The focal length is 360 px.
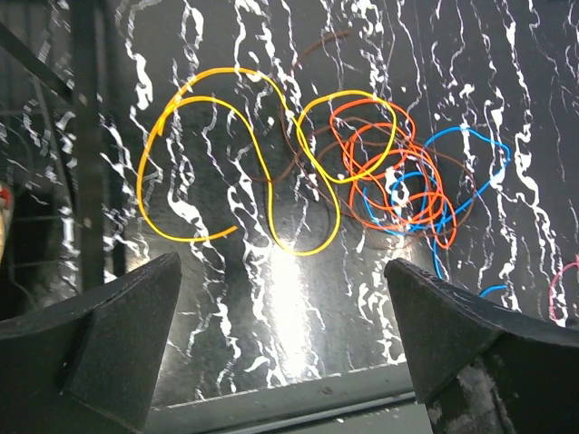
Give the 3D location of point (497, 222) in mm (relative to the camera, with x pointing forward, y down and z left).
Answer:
(398, 7, -237)

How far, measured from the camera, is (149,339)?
0.112m

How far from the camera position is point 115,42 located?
331mm

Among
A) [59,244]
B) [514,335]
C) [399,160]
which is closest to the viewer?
[514,335]

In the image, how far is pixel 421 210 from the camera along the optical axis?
0.379 m

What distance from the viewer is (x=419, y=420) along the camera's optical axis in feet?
1.167

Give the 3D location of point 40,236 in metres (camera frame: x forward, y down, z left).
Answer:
(0.303, 0.017, 0.215)

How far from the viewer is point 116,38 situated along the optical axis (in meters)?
0.332

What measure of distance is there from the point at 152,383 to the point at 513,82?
0.488m

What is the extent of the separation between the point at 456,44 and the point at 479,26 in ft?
0.135

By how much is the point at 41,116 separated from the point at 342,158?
282 mm

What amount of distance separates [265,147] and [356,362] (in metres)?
0.232

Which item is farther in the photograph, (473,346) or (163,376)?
(163,376)

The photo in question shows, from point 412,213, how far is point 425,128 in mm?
97

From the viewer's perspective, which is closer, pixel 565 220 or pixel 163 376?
pixel 163 376

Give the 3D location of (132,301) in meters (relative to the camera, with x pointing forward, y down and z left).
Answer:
(0.099, 0.024, 0.044)

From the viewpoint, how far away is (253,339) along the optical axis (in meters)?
0.332

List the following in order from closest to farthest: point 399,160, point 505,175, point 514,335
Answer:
point 514,335
point 399,160
point 505,175

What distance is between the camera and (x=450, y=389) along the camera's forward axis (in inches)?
3.76

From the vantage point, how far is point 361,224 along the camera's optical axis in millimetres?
364

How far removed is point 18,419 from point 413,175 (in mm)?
376

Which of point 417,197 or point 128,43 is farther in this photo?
point 417,197

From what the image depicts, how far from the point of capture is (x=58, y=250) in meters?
0.305
